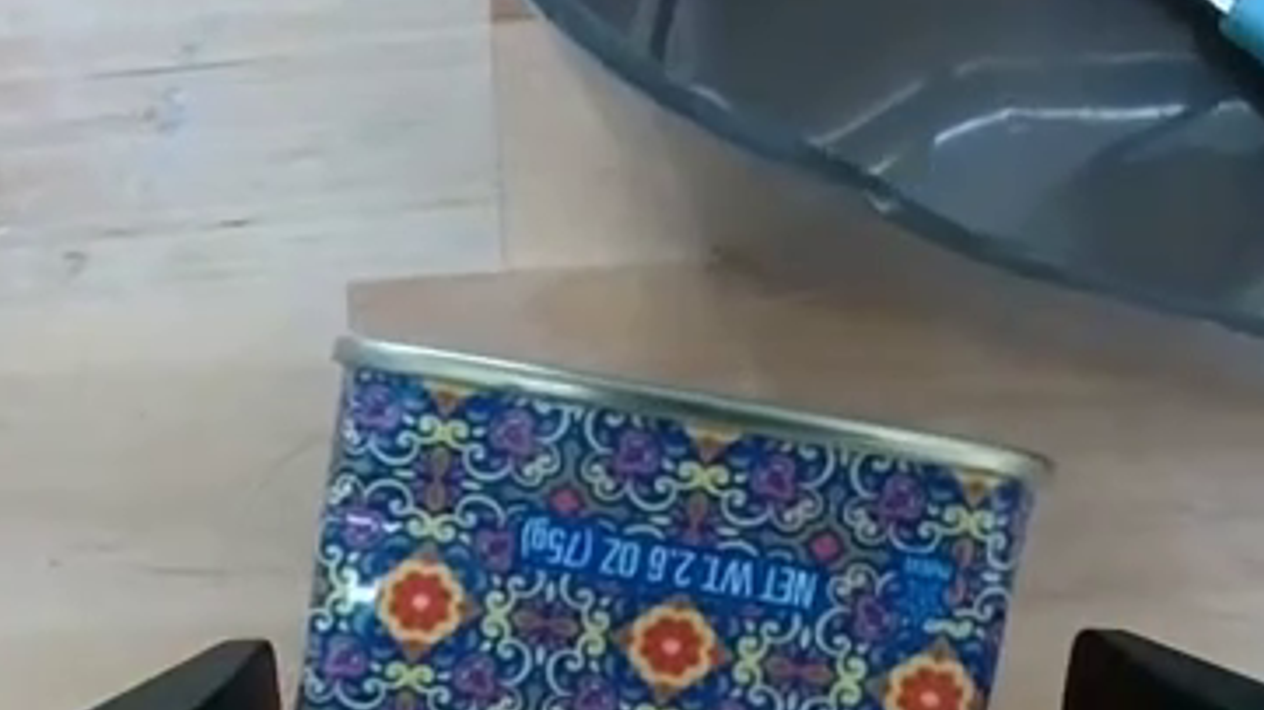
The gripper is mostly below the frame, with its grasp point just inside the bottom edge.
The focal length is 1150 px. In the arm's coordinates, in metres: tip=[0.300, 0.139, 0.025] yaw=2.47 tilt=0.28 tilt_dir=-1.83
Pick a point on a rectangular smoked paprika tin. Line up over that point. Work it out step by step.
Rectangular smoked paprika tin: pixel (663, 585)
Spot straight below the gripper: (703, 696)
Offset right in the image ~ -0.003 m
Offset up in the image ~ 0.013 m
Image right, in the arm's axes = (cos(yaw), sin(yaw)) = (cos(2.47), sin(2.47)) = (-0.783, 0.622)
Image up, in the arm's axes = (-sin(yaw), cos(yaw)) = (-0.622, -0.783)
Move = offset right * image right + offset up * image up = -0.003 * (-0.783, 0.622) + 0.013 * (-0.622, -0.783) = (-0.006, -0.012) m
Goal = tip + move = (0.300, 0.139) + (-0.006, -0.012) = (0.294, 0.127) m
Length of the move = sqrt((-0.006)**2 + (-0.012)**2) = 0.013 m
Lined up already (within 0.02 m)? 0.013 < 0.02, so yes
